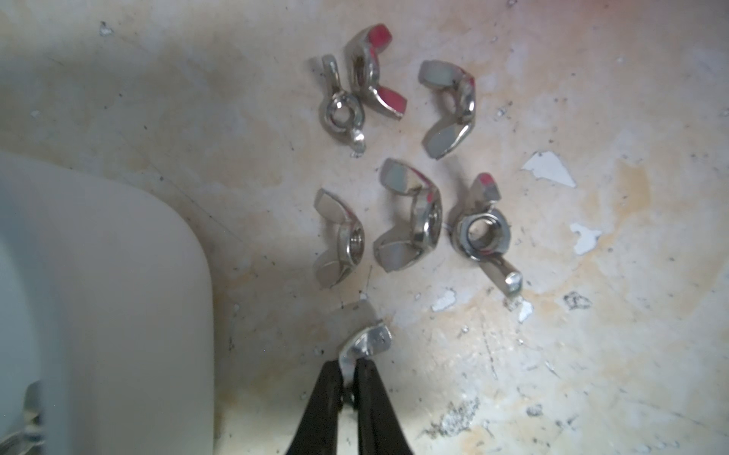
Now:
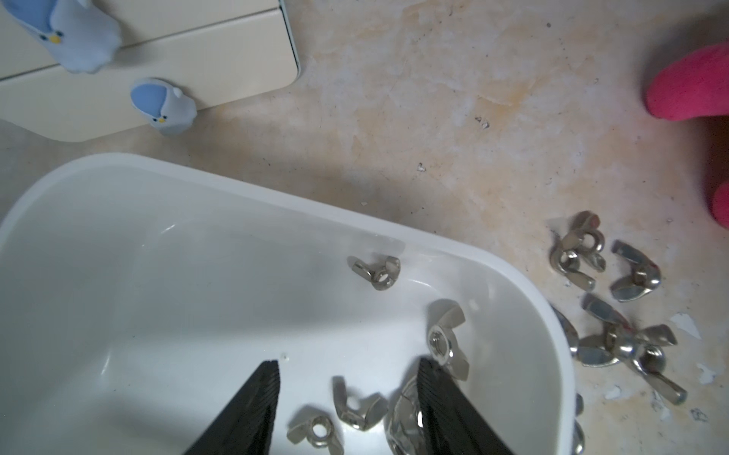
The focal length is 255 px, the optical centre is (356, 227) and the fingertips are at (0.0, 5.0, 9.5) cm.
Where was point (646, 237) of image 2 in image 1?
[476, 43]
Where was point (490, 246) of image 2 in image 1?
[230, 127]
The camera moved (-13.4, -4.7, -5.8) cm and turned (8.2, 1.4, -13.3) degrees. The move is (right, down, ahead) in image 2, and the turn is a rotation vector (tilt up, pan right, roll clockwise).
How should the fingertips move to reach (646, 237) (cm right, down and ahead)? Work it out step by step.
Same point in image 1: (476, 43)
Lens distortion: small
Corrected for the turn = (476, 43) rotated by (-8.2, -1.4, 13.3) degrees = (491, 123)
Shift in x = 491 - 646 = -155 px
Pixels from centre = 491 - 356 = 135 px
Depth = (focal length × move right - pixels from centre × move ahead) / shift = (255 × (-13.4) - 135 × (-5.8)) / (-155) = (-3417 - (-783)) / (-155) = -2634 / (-155) = 17.0 cm
Right of the camera ≈ 19.5 cm
Down from the camera ≈ 0.6 cm
Offset = (right, down, depth) - fingertips = (19.5, 0.6, 17.0) - (0.0, 5.0, 9.5) = (19.5, -4.4, 7.5) cm
Would the fingertips close on that exact spot? no
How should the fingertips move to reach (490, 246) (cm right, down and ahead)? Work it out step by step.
Same point in image 1: (230, 127)
Lens distortion: small
Corrected for the turn = (230, 127) rotated by (-8.2, -1.4, 13.3) degrees = (250, 141)
Shift in x = 250 - 490 = -240 px
Pixels from centre = 250 - 356 = -106 px
Depth = (focal length × move right - pixels from centre × move ahead) / shift = (255 × (-13.4) - (-106) × (-5.8)) / (-240) = (-3417 - 614.8) / (-240) = -4031.8 / (-240) = 16.8 cm
Right of the camera = (x - centre x) × depth / focal length = (490 - 356) × 16.8 / 255 = 8.8 cm
Down from the camera = (y - centre y) × depth / focal length = (246 - 227) × 16.8 / 255 = 1.3 cm
Offset = (right, down, depth) - fingertips = (8.8, 1.3, 16.8) - (0.0, 5.0, 9.5) = (8.8, -3.7, 7.3) cm
Would the fingertips close on that exact spot? no
